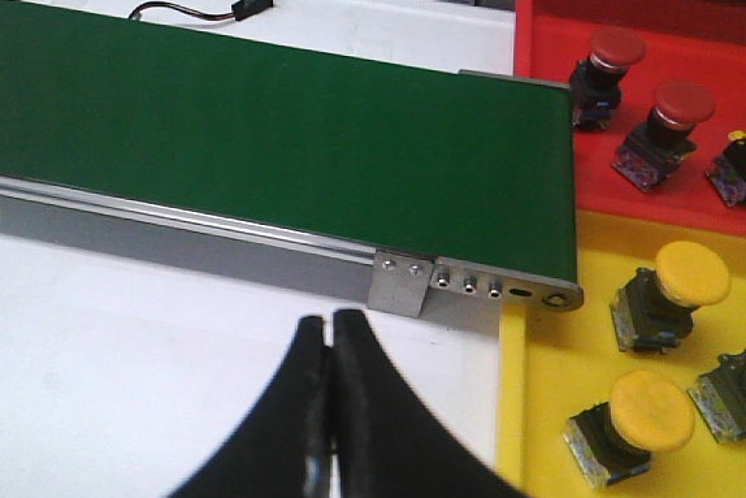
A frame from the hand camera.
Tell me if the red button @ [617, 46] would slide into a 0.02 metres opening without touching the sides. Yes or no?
no
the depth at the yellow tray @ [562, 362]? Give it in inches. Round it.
15
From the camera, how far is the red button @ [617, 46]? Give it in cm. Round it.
45
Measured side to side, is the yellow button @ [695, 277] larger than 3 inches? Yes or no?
no
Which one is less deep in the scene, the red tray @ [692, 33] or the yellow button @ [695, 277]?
yellow button
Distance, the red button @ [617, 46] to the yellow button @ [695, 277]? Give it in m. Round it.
0.18
